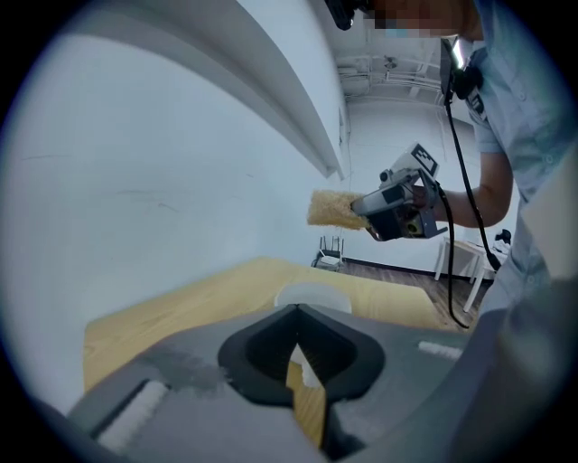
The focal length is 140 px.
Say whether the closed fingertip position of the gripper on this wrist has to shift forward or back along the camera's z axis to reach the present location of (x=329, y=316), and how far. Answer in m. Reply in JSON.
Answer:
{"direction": "back", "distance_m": 0.028}

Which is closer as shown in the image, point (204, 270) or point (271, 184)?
point (204, 270)

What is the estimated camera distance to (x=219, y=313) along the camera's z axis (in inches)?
9.24

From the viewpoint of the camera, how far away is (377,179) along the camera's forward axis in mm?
1899

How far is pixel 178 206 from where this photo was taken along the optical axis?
0.276m

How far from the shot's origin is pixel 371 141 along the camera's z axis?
181.6cm

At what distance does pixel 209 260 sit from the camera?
15.04 inches

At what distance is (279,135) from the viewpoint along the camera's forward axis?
2.000ft

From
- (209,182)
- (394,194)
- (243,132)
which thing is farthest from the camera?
(243,132)

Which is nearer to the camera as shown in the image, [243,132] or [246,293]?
[246,293]

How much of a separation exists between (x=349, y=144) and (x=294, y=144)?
5.922ft

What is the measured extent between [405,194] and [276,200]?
0.599m

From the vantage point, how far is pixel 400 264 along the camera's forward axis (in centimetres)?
194.6

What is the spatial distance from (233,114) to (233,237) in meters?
0.428

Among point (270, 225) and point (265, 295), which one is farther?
point (270, 225)

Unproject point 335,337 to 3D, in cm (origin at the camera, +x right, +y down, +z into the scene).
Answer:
(2.3, 5.6, 6.1)

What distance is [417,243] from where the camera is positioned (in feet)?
5.809

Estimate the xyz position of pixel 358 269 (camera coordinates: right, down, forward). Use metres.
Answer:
(1.159, 0.624, 2.179)

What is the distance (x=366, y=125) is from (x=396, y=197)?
2.670m

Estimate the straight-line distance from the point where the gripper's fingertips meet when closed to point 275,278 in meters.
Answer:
0.303

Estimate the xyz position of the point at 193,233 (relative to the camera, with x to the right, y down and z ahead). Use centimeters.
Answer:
(-26.7, 0.0, 32.5)

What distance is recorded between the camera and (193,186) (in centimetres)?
30.4

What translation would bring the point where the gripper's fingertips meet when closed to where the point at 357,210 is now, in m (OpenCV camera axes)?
(0.080, -0.085, 0.063)

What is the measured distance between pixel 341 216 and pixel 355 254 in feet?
7.696

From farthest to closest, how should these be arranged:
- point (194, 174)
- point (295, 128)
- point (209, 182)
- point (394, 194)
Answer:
point (295, 128), point (209, 182), point (194, 174), point (394, 194)

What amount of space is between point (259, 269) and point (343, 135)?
7.688ft

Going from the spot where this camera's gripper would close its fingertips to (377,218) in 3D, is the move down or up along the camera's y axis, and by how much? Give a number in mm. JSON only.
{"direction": "up", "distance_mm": 76}
